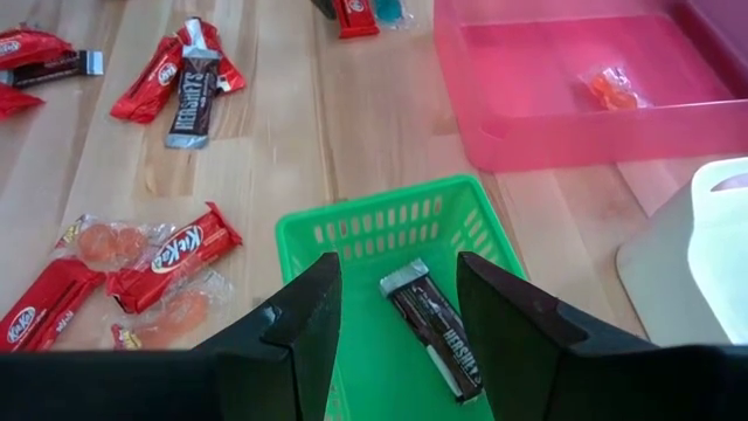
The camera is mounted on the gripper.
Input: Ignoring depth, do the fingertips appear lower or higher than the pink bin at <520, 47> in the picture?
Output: lower
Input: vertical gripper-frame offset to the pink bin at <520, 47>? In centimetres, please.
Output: 7 cm up
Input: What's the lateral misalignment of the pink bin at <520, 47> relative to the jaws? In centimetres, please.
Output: 13 cm right
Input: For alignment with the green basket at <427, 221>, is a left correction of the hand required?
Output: no
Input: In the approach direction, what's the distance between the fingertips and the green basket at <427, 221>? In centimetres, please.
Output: about 12 cm
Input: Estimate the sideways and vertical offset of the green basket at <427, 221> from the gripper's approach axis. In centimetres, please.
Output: 2 cm right; 3 cm down
